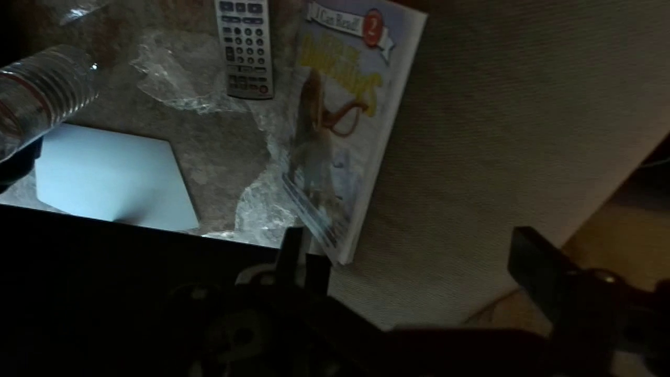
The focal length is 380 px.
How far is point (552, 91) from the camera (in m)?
0.251
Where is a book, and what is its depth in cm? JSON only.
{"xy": [345, 125], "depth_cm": 32.7}
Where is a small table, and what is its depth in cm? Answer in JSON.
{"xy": [225, 139], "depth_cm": 46.4}
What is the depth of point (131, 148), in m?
0.490
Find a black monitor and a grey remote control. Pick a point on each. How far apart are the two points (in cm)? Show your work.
Black monitor: pixel (104, 293), depth: about 36.8 cm
Grey remote control: pixel (246, 52), depth: about 39.1 cm
Difference across the image: about 27.2 cm
Depth difference = 39.1 - 36.8 = 2.3 cm
Total distance = sqrt(difference across the image^2 + depth difference^2) = sqrt(27.2^2 + 2.3^2) = 27.3 cm
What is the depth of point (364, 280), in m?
0.381
